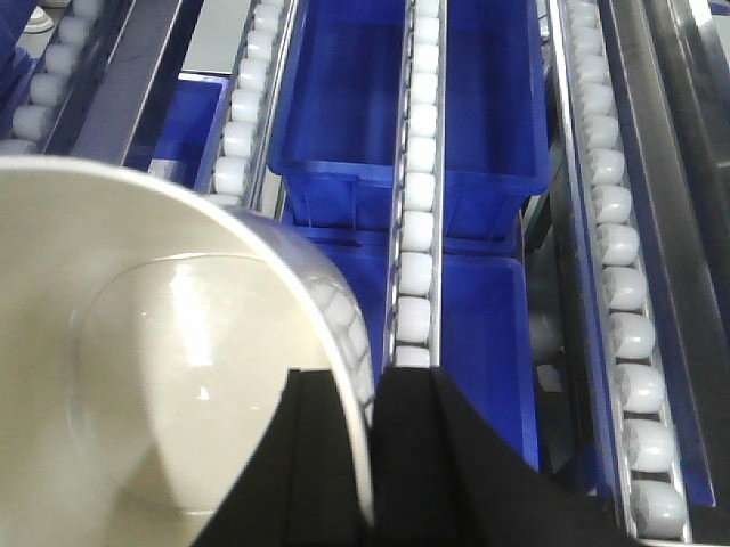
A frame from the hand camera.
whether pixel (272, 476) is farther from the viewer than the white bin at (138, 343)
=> No.
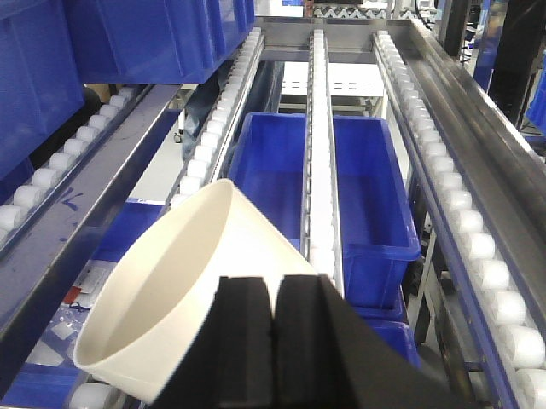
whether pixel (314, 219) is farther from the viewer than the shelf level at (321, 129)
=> No.
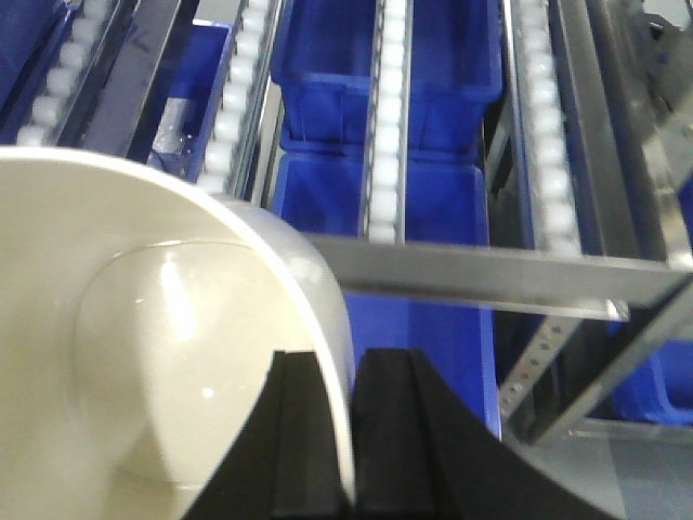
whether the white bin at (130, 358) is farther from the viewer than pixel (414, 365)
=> Yes.
